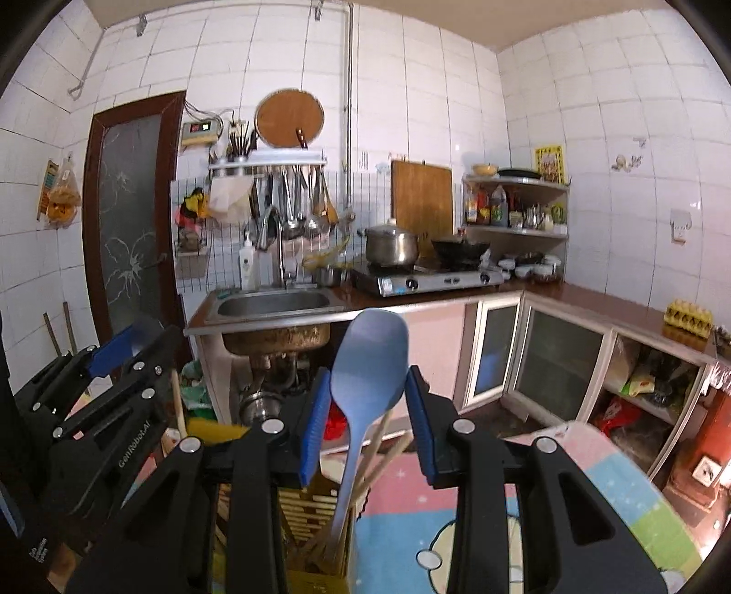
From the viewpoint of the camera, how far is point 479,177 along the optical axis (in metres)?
1.615

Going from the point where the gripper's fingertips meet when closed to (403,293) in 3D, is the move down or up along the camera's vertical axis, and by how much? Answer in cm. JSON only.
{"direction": "up", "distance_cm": 6.2}

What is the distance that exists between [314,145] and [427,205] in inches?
29.94

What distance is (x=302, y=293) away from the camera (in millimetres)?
1253

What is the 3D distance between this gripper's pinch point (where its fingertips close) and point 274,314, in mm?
868

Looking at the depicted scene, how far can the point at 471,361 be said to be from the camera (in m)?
1.310

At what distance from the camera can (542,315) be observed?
1226mm

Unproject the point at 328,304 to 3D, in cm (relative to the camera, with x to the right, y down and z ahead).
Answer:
(-14.9, 1.8, 108.5)

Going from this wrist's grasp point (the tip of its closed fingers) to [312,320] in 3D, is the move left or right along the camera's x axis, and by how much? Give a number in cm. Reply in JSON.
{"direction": "left", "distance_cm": 18.3}

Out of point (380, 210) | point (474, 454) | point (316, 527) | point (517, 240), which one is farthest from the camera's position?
point (517, 240)

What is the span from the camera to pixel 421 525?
8.76 inches

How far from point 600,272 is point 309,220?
1.760 meters

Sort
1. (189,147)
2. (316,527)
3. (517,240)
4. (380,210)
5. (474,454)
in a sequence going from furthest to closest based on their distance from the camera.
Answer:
(517,240) > (380,210) > (189,147) > (316,527) > (474,454)

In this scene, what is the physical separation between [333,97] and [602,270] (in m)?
1.914

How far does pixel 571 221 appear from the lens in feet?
4.776

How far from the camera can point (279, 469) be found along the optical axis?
0.204 ft

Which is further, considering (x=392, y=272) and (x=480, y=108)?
(x=480, y=108)

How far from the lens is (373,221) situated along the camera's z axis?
1.545 metres

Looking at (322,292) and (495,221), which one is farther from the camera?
(495,221)

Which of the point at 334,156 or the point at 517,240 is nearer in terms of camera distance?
the point at 334,156

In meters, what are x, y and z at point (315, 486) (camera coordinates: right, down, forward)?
(-0.037, 0.135, 0.169)

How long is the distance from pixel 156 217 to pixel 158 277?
0.319m

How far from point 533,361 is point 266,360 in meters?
1.451

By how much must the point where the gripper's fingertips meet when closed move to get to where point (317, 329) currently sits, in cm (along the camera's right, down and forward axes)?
(-18.9, 7.6, 92.4)

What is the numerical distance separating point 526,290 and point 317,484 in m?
1.466

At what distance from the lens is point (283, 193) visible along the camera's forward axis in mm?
1276

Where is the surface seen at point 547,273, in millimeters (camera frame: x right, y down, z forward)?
(1104, -161, 1461)
